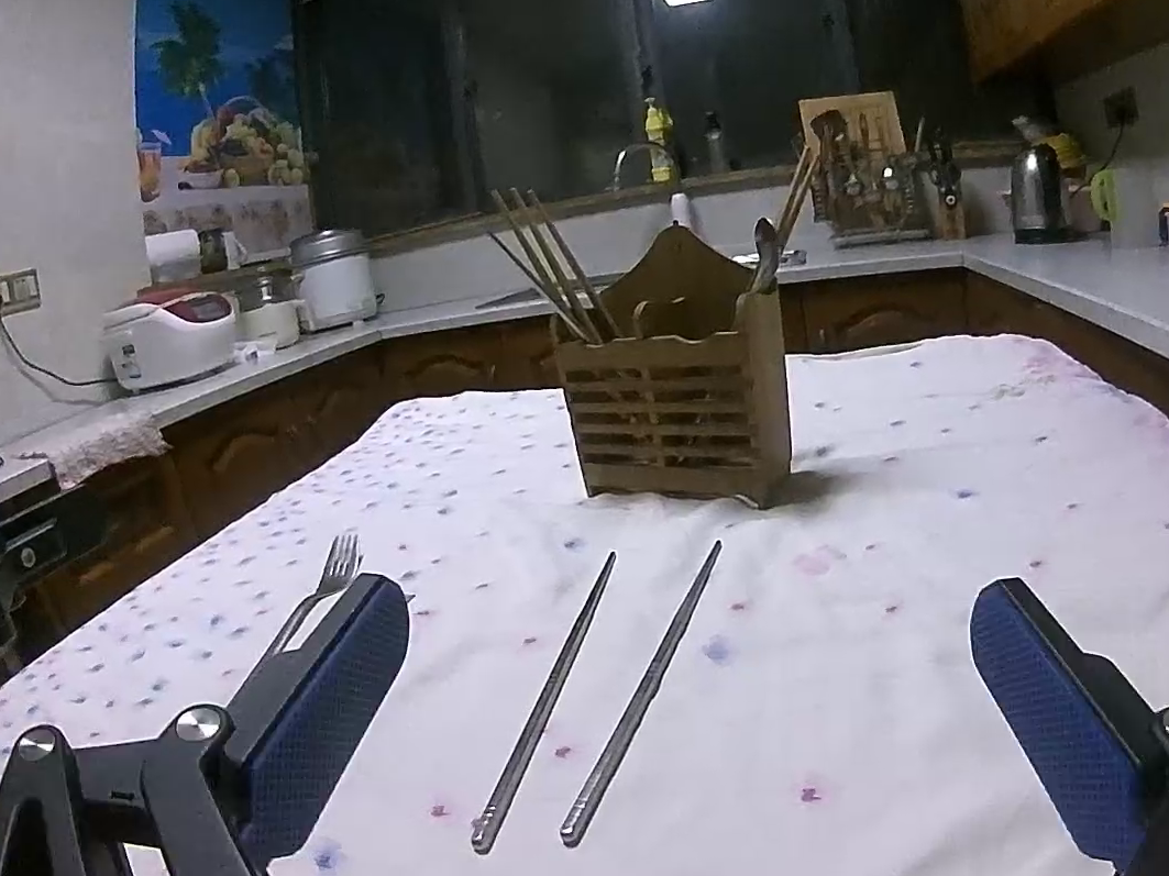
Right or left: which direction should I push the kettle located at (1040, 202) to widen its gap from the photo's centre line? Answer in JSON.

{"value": "right"}

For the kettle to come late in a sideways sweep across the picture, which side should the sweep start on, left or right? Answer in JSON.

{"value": "left"}

